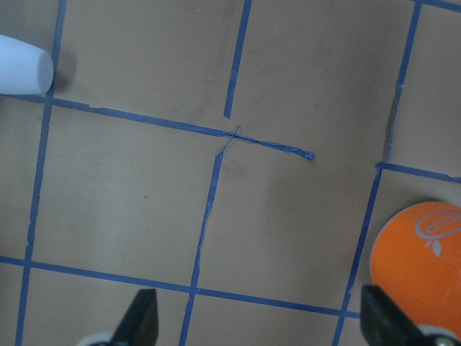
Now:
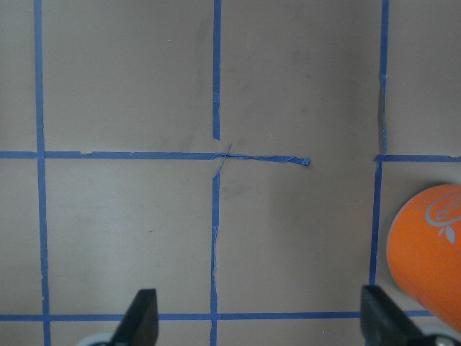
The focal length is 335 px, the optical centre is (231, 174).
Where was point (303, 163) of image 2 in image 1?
[307, 157]
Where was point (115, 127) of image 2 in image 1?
[128, 87]
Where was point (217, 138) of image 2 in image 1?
[228, 117]
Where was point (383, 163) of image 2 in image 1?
[383, 170]
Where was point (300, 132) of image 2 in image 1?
[309, 125]
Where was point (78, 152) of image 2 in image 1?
[87, 105]
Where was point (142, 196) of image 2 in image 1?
[144, 160]
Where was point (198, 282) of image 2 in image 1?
[183, 254]
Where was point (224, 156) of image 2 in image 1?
[231, 136]
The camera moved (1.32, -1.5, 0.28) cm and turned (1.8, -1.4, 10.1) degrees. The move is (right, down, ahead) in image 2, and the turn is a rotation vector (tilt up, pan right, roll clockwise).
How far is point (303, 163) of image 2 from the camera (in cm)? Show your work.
In image 1: (307, 157)
Lens distortion: small
Corrected for the turn = (307, 157) rotated by (-1.8, 1.4, -10.1) degrees = (312, 154)
Disparity in x = 312 - 303 = 9 px, too small to triangulate
Estimated depth ≈ 48.3 cm
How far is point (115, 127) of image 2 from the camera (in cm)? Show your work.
In image 1: (128, 87)
Lens distortion: small
Corrected for the turn = (128, 87) rotated by (-1.8, 1.4, -10.1) degrees = (125, 117)
Disparity in x = 125 - 115 = 10 px
Pixels from centre = 125 - 231 = -106 px
Depth = (focal length * move right - pixels from centre * move ahead) / disparity = (335 * 1.32 - (-106) * 0.28) / 10 = (442.2 - (-29.68)) / 10 = 471.88 / 10 = 47.2 cm
